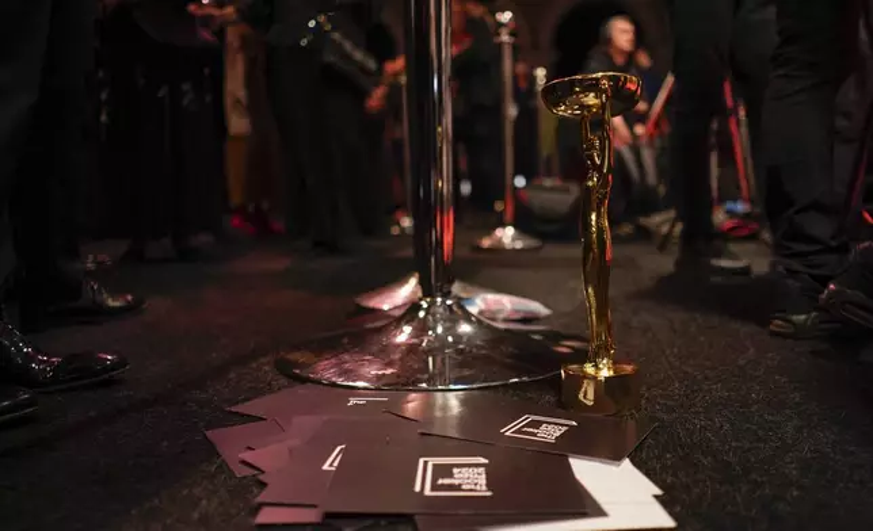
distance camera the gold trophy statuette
1.18 meters
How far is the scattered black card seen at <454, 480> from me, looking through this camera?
1.04 meters
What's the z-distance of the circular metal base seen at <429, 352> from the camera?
1.35 meters
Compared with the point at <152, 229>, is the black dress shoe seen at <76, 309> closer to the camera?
Yes
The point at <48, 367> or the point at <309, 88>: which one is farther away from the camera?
The point at <309, 88>
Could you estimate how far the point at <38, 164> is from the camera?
1.56 meters
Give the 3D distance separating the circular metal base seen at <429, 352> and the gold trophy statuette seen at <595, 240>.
0.27 meters
